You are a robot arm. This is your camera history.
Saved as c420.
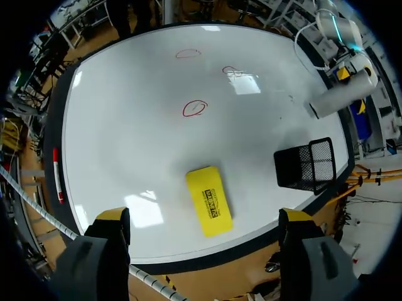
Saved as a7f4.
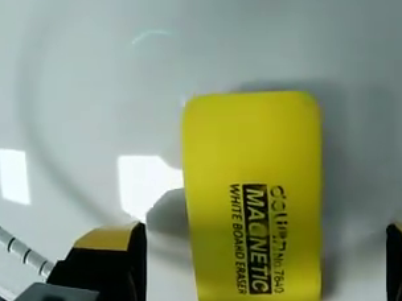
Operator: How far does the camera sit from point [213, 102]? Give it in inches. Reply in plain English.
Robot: Depth: 4 inches.
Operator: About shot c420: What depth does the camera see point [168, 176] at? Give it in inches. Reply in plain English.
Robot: Roughly 8 inches.
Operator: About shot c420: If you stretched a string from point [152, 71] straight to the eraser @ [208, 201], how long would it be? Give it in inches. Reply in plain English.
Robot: About 11 inches.
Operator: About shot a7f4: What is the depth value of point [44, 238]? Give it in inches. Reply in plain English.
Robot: Depth: 6 inches.
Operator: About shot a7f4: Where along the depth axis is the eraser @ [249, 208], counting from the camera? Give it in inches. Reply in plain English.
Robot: The depth is 4 inches.
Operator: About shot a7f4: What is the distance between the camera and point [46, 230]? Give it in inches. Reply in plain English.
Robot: 6 inches from the camera.
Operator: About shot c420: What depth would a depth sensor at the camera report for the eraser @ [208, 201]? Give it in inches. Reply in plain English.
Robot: Roughly 7 inches from the viewpoint.
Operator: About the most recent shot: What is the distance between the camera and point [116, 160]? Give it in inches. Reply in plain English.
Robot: It's 5 inches away.
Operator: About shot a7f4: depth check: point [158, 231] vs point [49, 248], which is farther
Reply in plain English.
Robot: Point [49, 248] sits farther back.
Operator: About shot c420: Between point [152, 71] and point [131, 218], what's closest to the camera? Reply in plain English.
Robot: Point [131, 218] is closer to the camera.
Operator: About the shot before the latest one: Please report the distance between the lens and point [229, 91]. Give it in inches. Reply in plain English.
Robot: Maybe 9 inches.
